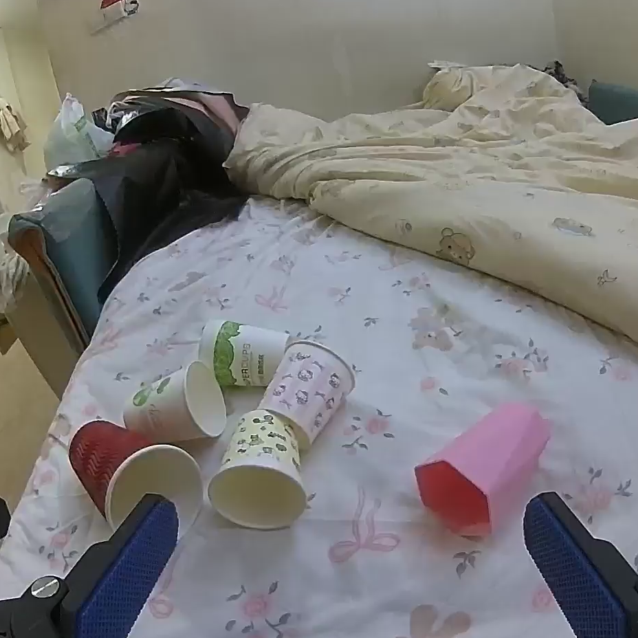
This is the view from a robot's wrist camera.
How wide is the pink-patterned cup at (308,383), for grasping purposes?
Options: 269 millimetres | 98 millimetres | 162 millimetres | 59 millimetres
59 millimetres
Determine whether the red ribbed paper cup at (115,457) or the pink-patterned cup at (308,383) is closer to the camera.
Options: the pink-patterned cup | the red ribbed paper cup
the red ribbed paper cup
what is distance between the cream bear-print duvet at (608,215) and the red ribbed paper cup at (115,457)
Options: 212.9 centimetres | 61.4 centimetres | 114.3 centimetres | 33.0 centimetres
61.4 centimetres
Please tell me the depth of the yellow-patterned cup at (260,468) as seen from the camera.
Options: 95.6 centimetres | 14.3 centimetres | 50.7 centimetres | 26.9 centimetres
26.9 centimetres
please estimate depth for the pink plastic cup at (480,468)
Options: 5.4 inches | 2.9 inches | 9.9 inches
9.9 inches
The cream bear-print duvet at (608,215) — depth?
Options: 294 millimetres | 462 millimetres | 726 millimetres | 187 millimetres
462 millimetres
